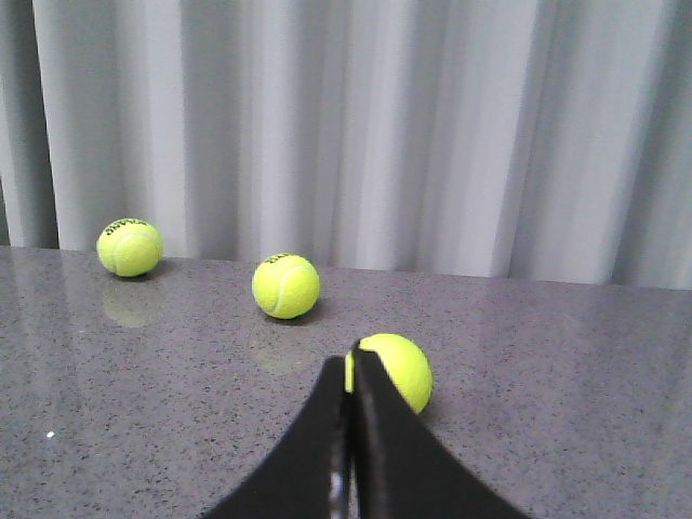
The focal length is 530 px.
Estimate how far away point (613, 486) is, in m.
0.358
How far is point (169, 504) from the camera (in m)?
0.319
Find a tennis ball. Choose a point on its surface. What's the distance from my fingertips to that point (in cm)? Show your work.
Where the fingertips would meet: pixel (356, 393), depth ≈ 11.7 cm
Tennis ball: pixel (284, 280), depth ≈ 51.4 cm
Forward = object depth − fingertip depth = 51.4 − 11.7 = 39.7 cm
Right of the fingertips ≈ -5.9 cm
Down from the fingertips ≈ 0.1 cm
Total distance = √(forward² + right² + down²) = √(39.7² + (-5.9)² + 0.1²) = 40.1 cm
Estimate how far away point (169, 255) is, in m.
0.693
